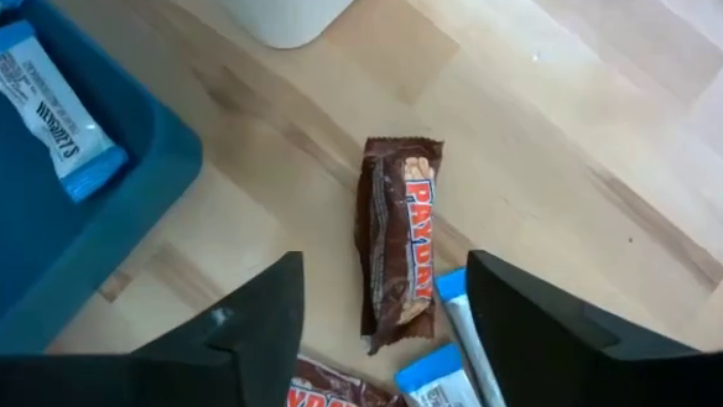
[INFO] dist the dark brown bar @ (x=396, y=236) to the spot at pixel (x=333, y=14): 117 millimeters
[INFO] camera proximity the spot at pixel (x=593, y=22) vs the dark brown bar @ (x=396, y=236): The dark brown bar @ (x=396, y=236)
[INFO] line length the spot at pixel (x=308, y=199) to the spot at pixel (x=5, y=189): 159 millimeters
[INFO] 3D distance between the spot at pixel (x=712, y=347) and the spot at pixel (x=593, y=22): 178 millimeters
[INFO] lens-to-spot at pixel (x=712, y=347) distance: 204 millimeters
